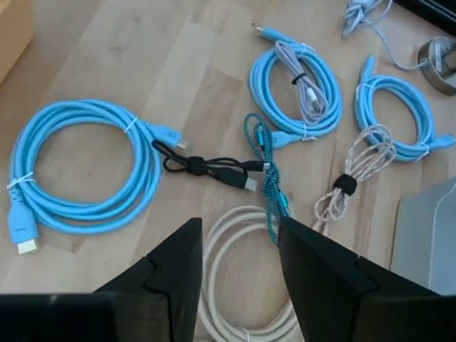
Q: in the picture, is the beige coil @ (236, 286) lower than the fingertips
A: yes
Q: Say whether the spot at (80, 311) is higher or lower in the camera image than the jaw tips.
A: lower
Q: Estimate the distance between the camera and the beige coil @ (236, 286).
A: 31.1 centimeters
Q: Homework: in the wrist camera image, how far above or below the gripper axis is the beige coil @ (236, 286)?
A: down 15.7 centimeters
